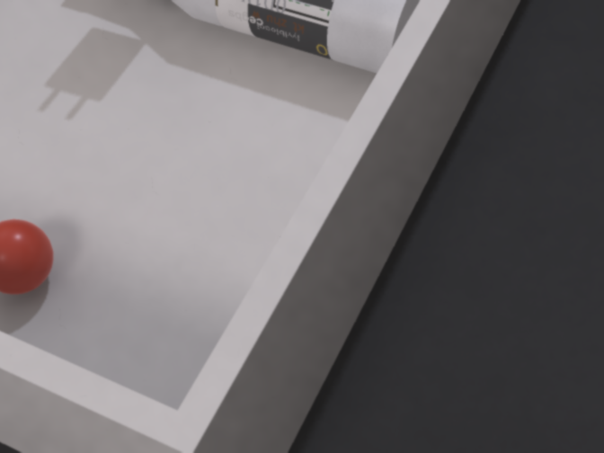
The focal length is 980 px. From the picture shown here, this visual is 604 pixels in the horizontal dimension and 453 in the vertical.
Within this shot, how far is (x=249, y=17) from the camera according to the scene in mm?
589

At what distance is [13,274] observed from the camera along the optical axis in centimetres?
50.1

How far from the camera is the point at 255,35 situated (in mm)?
605

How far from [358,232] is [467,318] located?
0.294 feet

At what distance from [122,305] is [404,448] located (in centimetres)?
16.6

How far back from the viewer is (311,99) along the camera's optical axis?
0.593 m

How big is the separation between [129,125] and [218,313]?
14.5 centimetres

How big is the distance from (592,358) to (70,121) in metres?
0.331

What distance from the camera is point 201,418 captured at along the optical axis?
353mm

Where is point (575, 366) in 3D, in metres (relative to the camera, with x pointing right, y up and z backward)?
(0.135, -0.069, -0.485)

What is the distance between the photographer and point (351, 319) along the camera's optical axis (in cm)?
50.0

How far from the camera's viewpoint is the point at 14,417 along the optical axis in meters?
0.425

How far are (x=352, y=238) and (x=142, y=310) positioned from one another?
5.24 inches

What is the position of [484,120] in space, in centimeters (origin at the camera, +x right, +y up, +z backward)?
(10.7, 6.2, -57.8)

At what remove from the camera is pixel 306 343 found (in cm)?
43.6

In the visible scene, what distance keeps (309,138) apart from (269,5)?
82 millimetres

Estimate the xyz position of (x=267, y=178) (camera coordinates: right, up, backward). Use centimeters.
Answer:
(-2.0, 2.7, -56.1)

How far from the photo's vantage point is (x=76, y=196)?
563mm
